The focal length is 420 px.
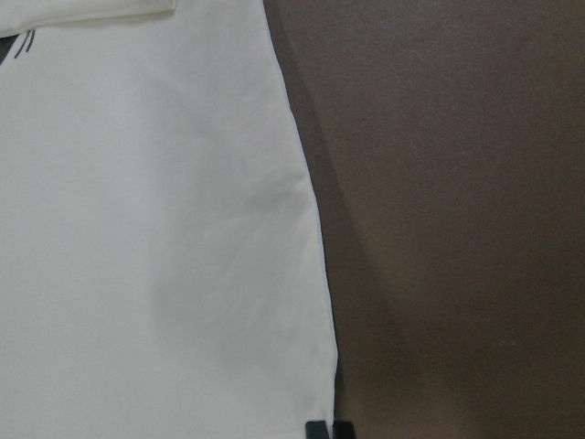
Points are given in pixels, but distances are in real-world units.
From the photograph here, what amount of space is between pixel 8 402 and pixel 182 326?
0.361 ft

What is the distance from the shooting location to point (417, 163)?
184 mm

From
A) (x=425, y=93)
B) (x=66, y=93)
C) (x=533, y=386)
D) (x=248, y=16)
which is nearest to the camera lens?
(x=533, y=386)

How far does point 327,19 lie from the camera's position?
0.694ft

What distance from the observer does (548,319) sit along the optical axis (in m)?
0.158

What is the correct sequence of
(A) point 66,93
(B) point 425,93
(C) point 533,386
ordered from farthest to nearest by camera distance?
(A) point 66,93
(B) point 425,93
(C) point 533,386

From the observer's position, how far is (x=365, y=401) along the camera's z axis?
0.171 meters

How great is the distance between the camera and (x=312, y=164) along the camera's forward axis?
199 millimetres

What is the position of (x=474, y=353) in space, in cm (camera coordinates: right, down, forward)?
(7.0, 5.2, 16.3)

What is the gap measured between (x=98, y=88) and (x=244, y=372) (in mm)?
181

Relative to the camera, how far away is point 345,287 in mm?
183

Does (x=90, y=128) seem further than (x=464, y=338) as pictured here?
Yes

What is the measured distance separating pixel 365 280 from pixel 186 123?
0.123m

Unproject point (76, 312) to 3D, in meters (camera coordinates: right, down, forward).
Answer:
(-0.113, 0.049, 0.220)

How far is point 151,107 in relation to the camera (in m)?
0.232

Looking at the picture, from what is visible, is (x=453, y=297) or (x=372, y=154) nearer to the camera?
(x=453, y=297)

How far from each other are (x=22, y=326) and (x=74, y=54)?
0.529 feet

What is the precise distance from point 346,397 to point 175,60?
0.192 metres

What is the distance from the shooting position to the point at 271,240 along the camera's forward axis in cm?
19.5

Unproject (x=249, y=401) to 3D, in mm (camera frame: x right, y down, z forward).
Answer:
(-19, 80, 184)

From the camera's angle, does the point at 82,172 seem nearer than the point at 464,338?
No

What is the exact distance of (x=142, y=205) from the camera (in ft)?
0.725

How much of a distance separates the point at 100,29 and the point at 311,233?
0.607 feet
